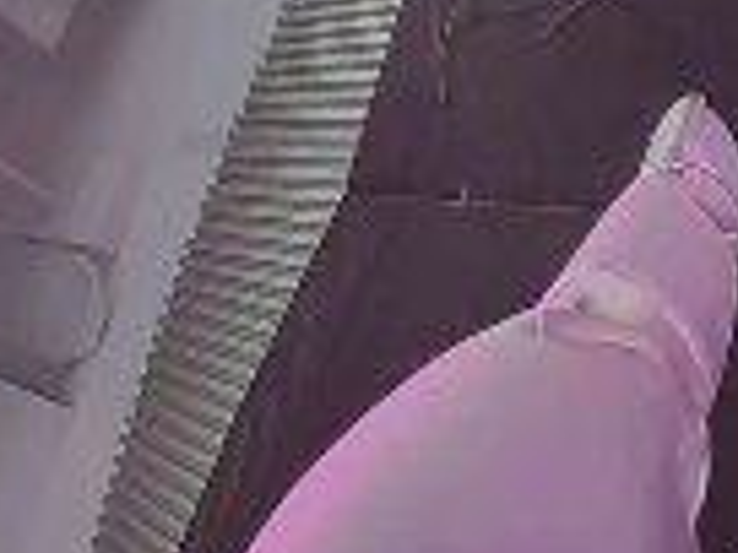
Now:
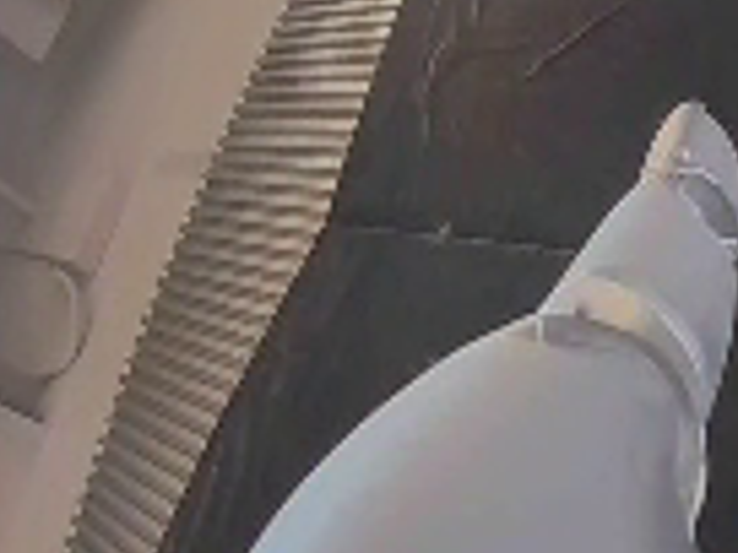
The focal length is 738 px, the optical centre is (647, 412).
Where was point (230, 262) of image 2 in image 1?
[250, 237]
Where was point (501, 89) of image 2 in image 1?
[516, 53]
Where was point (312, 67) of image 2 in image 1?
[325, 39]
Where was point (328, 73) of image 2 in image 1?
[342, 44]
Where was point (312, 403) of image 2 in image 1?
[337, 373]
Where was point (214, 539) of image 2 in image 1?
[244, 511]
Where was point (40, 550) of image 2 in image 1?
[71, 532]
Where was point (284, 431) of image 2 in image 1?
[311, 401]
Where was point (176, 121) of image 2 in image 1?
[191, 101]
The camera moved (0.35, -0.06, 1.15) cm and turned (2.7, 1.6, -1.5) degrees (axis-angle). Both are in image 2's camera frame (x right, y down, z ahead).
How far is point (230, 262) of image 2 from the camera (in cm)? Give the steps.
Same point in image 1: (250, 237)
Lens distortion: too large to triangulate
Estimated depth: about 130.8 cm
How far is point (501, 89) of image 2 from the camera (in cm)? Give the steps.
Same point in image 1: (516, 53)
Lens distortion: too large to triangulate
Estimated depth: about 104.6 cm
